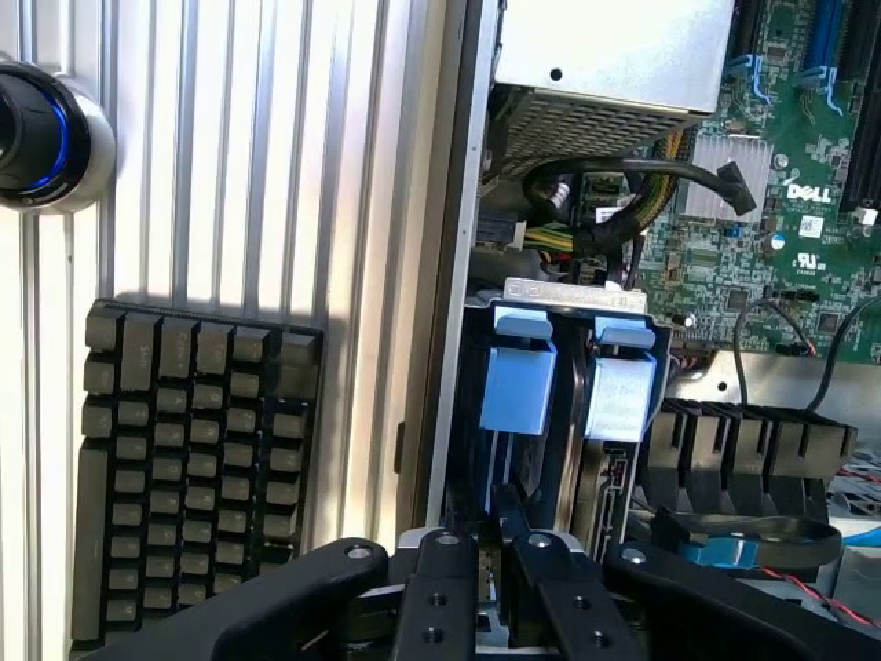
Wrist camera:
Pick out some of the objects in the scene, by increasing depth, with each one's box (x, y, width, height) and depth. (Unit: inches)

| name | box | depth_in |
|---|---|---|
| black power connector cable | [523, 157, 233, 98] | 8.7 |
| black keyboard | [72, 302, 250, 352] | 11.1 |
| silver heat sink | [683, 135, 91, 89] | 11.2 |
| green motherboard | [637, 0, 244, 364] | 11.9 |

